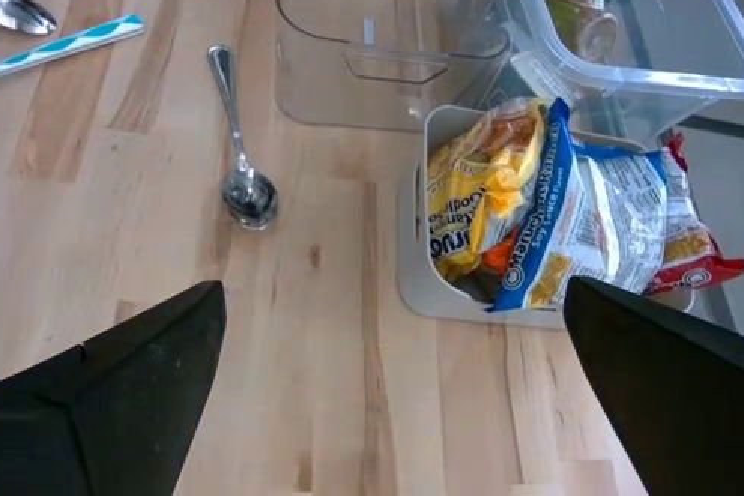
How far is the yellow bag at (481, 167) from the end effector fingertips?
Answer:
Estimated at 8.6 in.
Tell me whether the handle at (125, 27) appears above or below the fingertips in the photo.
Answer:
The handle at (125, 27) appears above the fingertips in the photo.
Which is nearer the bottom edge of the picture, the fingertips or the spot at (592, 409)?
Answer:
The spot at (592, 409) is closer to the bottom edge than the fingertips.
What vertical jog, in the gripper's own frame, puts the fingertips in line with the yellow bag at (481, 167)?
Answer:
Move 0.8 in down.
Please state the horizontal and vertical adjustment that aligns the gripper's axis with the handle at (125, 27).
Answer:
It's 7.9 in left and 2.6 in up in the gripper's frame.
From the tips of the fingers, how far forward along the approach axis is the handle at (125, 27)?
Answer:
Roughly 12.9 in ahead of the tips.
